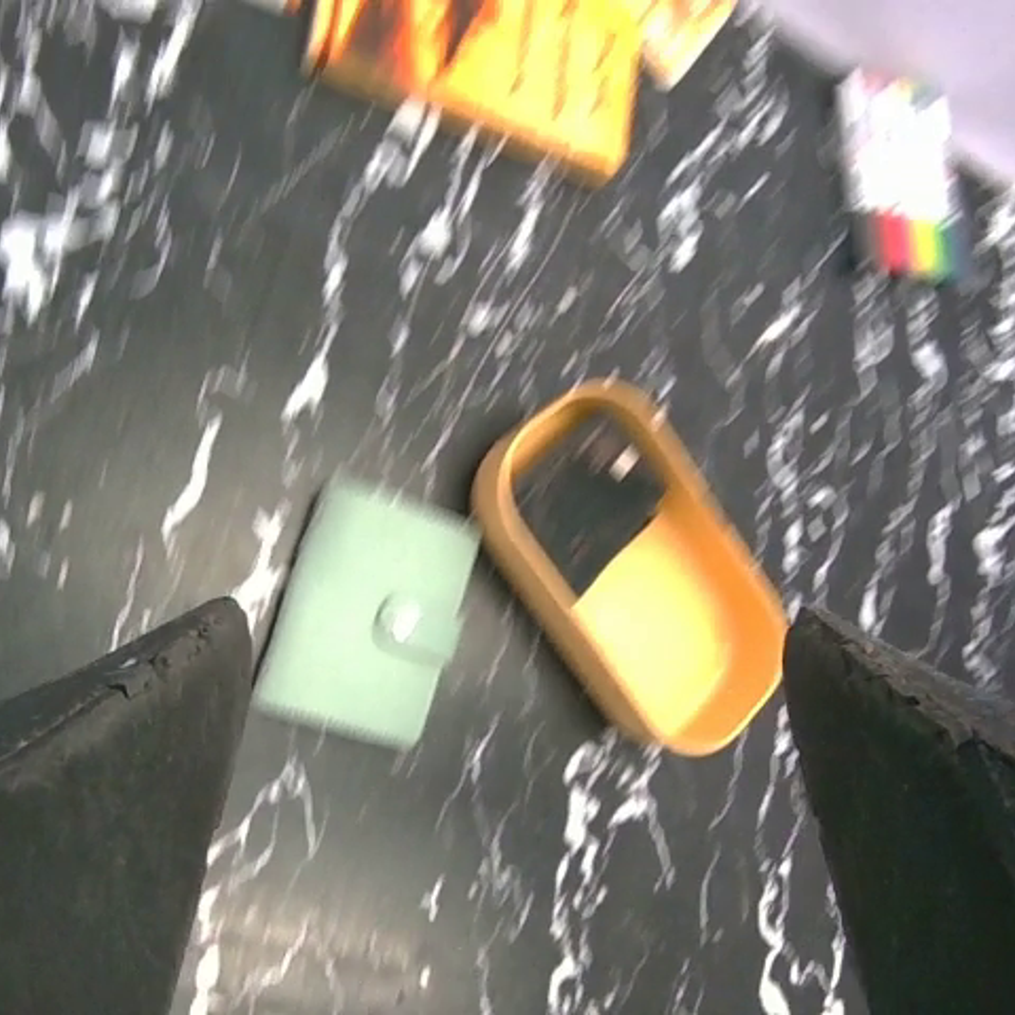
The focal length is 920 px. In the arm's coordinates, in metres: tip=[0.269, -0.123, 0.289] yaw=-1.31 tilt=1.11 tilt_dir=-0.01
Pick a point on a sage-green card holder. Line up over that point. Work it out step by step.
Sage-green card holder: at (362, 646)
Spot straight below the gripper: (212, 648)
Gap right in the image ≈ 0.061 m
Gap up in the image ≈ 0.001 m
Image right, in the arm's axes = (cos(yaw), sin(yaw)) = (cos(-1.31), sin(-1.31)) = (0.258, -0.966)
Image up, in the arm's axes = (-sin(yaw), cos(yaw)) = (0.966, 0.258)
Move = gap right × image right + gap up × image up = 0.061 × (0.258, -0.966) + 0.001 × (0.966, 0.258) = (0.017, -0.059) m
Target = tip + move = (0.269, -0.123) + (0.017, -0.059) = (0.286, -0.182) m
Length of the move = √(0.017² + (-0.059)²) = 0.061 m
Lined up already (within 0.02 m)? 0.061 ≥ 0.02, so no
